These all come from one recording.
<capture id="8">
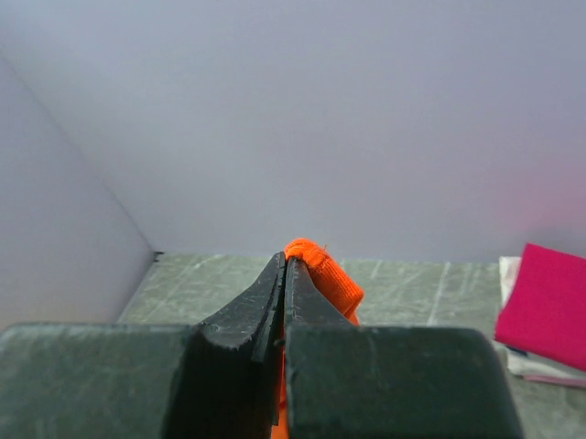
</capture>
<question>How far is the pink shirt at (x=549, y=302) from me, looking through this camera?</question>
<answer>0.597 m</answer>
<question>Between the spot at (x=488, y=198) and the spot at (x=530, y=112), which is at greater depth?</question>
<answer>the spot at (x=488, y=198)</answer>
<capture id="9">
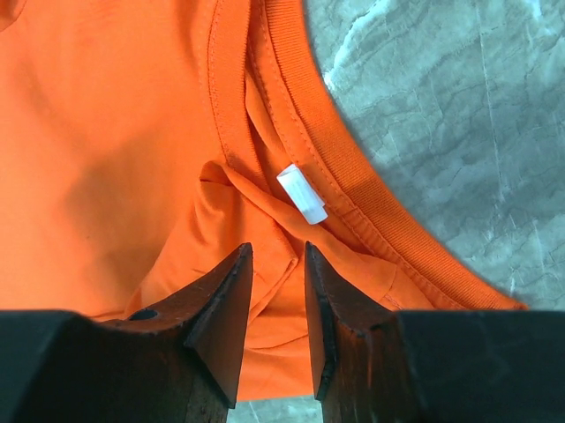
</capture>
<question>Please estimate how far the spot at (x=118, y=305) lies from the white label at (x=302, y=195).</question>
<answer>0.200 m</answer>
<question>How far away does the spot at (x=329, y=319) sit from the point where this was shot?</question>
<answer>0.074 m</answer>
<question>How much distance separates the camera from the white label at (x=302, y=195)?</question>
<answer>0.151 m</answer>
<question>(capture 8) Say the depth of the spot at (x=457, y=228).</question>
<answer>0.737 m</answer>
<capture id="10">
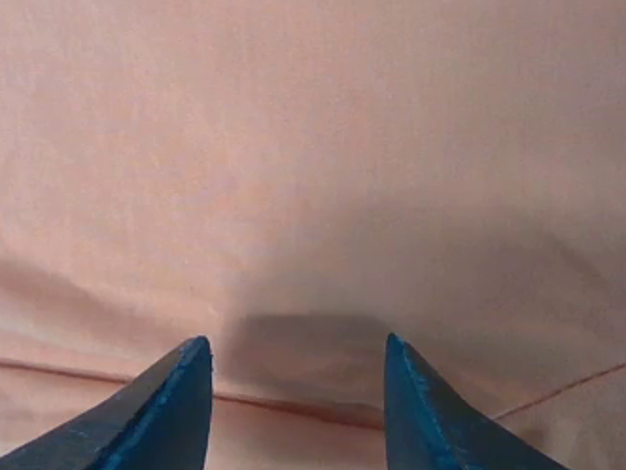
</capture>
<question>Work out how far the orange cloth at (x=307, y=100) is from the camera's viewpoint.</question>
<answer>0.147 m</answer>
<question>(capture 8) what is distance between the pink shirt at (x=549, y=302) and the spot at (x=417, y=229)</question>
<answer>0.267 m</answer>
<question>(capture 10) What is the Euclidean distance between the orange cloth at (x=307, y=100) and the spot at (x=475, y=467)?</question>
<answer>0.085 m</answer>
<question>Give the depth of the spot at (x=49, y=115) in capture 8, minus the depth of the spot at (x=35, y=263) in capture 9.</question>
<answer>0.493 m</answer>
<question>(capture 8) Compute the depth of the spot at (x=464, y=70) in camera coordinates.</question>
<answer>0.523 m</answer>
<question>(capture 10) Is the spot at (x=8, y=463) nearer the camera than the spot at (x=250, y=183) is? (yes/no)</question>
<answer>yes</answer>
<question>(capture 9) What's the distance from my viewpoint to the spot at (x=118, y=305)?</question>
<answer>0.269 m</answer>
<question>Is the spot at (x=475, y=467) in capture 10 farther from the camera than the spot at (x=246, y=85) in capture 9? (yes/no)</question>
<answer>no</answer>
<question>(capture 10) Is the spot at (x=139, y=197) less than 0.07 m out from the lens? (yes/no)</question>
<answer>no</answer>
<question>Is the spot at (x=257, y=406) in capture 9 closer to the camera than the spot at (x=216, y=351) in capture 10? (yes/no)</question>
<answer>no</answer>
